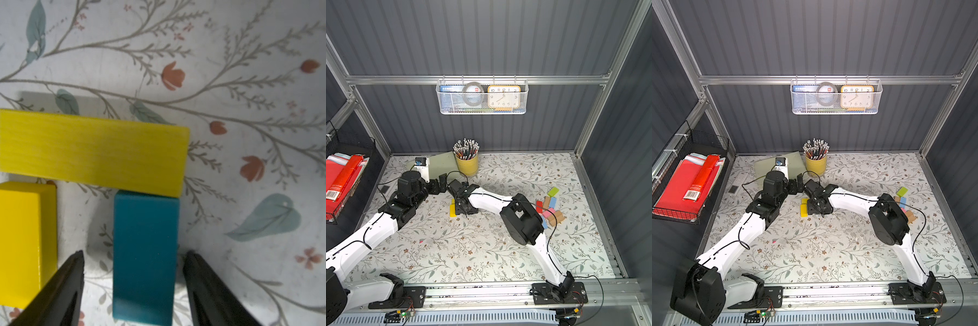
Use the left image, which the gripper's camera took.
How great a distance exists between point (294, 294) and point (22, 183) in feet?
0.498

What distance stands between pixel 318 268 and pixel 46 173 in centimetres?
13.8

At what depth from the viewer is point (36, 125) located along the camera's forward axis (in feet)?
0.250

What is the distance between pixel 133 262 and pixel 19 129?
0.079 meters

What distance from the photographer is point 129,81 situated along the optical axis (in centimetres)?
8.8

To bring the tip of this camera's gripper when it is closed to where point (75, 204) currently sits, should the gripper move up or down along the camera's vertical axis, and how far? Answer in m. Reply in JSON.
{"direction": "up", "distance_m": 0.028}

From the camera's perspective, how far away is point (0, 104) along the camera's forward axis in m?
0.088

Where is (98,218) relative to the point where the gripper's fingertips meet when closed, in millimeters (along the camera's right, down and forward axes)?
(-23, -20, 2)

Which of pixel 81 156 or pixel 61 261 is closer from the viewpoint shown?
pixel 81 156

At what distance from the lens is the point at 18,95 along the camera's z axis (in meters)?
0.088

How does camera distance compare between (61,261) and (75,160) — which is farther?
(61,261)

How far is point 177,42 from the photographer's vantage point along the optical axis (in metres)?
0.086

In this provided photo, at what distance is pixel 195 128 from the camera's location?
0.300 feet

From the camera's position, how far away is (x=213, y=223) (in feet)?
0.321

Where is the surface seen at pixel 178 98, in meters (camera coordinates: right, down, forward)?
(0.007, -0.029, 0.090)

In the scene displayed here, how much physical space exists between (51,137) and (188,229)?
0.262ft

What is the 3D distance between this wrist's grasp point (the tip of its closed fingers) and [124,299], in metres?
0.016

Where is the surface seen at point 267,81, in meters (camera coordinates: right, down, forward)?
(0.046, -0.035, 0.089)

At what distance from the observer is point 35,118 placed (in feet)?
0.248

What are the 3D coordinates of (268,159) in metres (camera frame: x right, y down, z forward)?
(0.049, -0.002, 0.094)

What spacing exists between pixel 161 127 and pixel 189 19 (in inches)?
1.95

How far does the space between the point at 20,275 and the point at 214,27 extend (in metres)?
0.147

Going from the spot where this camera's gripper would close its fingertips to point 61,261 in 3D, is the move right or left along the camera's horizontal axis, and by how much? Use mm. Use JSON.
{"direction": "left", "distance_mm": 46}

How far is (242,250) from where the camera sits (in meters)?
0.100
